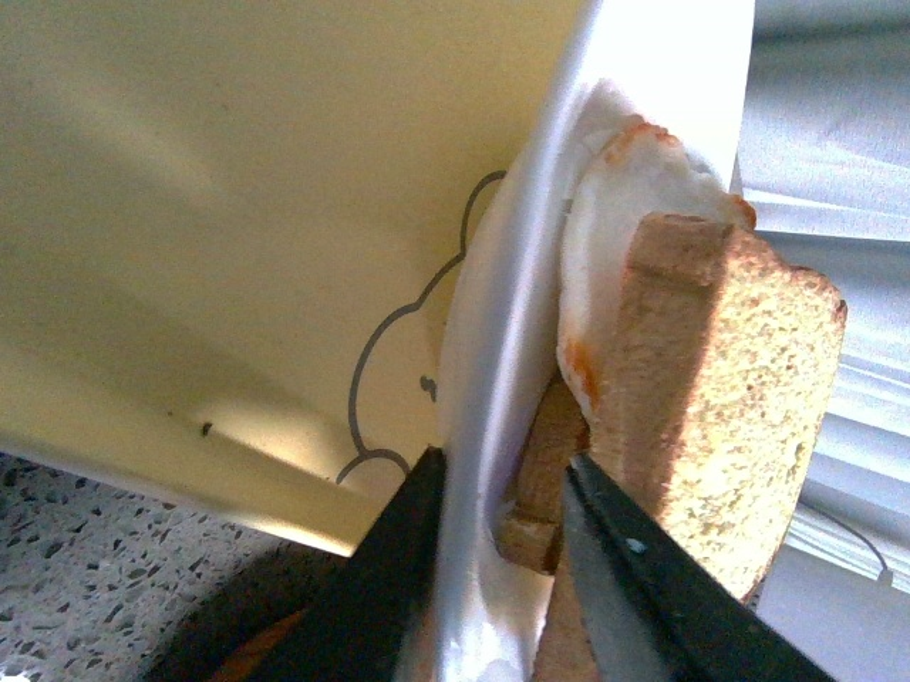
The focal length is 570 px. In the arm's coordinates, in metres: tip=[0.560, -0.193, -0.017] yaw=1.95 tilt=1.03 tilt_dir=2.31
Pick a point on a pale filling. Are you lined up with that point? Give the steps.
Pale filling: at (626, 242)
Where the gripper would land if it went straight down: (356, 428)
Offset right in the image ~ 0.029 m
Offset up in the image ~ 0.040 m
Image right, in the arm's axes = (cos(yaw), sin(yaw)) = (cos(1.95), sin(1.95)) = (-0.370, 0.929)
Image up, in the arm's axes = (-sin(yaw), cos(yaw)) = (-0.929, -0.370)
Move = offset right * image right + offset up * image up = 0.029 * (-0.370, 0.929) + 0.040 * (-0.929, -0.370) = (-0.048, 0.012) m
Goal = tip + move = (0.560, -0.193) + (-0.048, 0.012) = (0.512, -0.181) m
Distance to move = sqrt((-0.048)**2 + 0.012**2) = 0.049 m
Lined up (within 0.02 m)? 0.049 >= 0.02, so no
